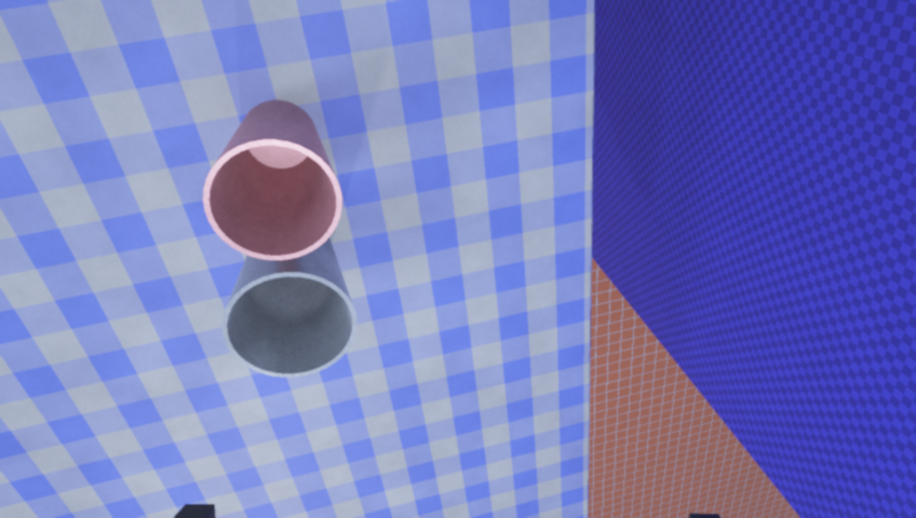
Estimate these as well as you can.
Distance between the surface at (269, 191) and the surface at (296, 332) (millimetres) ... 102 millimetres
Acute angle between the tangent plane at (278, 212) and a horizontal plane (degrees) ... 84 degrees
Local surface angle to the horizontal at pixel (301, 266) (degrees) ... 83 degrees
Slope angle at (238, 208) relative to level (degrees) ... 84 degrees
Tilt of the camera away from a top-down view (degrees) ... 34 degrees
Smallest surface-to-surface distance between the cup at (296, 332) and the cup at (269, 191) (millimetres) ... 10 millimetres
